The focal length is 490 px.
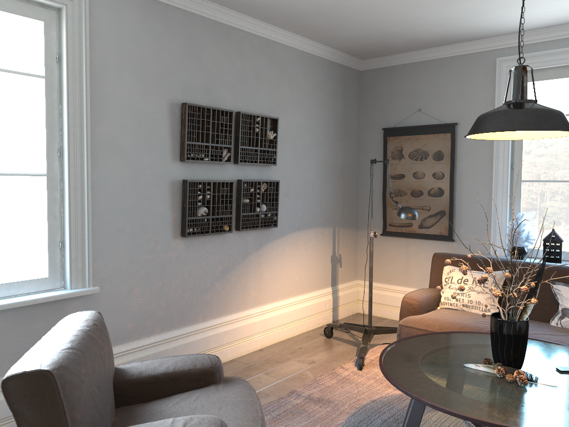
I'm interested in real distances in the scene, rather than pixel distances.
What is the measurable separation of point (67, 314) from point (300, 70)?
2.89 m

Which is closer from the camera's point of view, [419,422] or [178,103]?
[419,422]

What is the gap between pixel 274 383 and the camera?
3.50 meters

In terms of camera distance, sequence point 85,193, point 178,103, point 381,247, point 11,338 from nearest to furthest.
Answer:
point 11,338 < point 85,193 < point 178,103 < point 381,247

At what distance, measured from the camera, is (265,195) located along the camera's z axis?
415 centimetres

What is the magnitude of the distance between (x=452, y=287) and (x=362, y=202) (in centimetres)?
170

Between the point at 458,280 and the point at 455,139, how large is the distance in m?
1.49

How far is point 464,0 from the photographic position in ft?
11.6

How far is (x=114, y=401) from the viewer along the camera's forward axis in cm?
231

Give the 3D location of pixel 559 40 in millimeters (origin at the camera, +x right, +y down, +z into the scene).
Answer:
(2308, -1427, 4139)

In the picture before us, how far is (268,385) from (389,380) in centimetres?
134

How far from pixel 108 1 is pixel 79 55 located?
420 mm

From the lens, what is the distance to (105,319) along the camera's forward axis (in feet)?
10.3

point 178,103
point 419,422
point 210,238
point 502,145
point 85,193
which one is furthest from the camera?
point 502,145

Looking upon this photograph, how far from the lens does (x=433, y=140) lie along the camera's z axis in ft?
15.9

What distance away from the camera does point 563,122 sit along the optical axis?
2.23 metres

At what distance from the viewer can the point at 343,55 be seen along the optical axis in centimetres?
499

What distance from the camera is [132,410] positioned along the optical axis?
2.26 metres

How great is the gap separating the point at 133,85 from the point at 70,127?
1.76 ft

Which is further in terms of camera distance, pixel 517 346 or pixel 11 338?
pixel 11 338

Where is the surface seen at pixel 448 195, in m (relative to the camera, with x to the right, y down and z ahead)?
(1.58, -0.14, 4.76)

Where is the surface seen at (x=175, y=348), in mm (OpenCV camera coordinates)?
(-778, 992, 3528)
